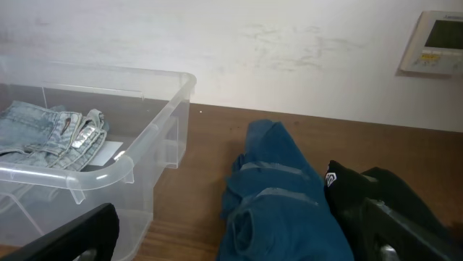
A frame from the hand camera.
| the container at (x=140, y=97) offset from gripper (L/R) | 16 cm left |
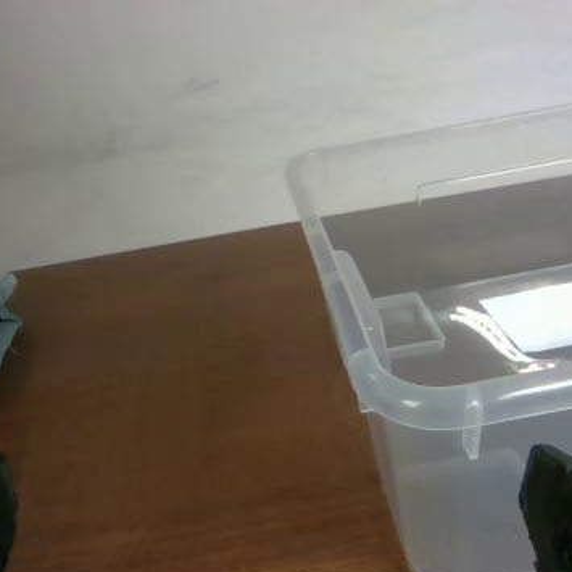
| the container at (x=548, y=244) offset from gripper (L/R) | 23 cm right |
